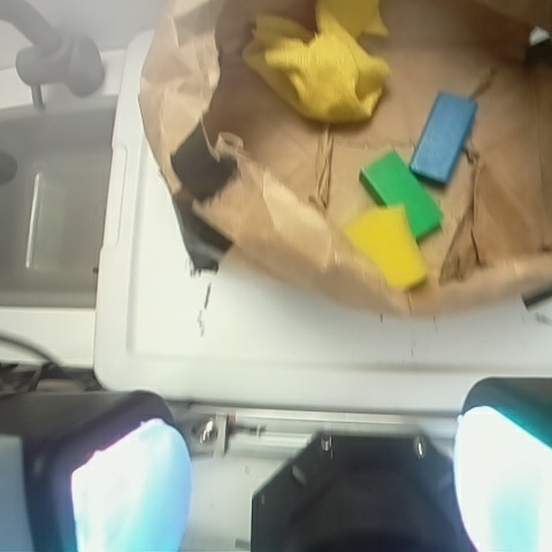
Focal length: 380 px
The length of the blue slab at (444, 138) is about 6.5 cm.
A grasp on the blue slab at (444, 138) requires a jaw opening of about 3.0 cm.
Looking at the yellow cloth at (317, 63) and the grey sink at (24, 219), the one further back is the grey sink.
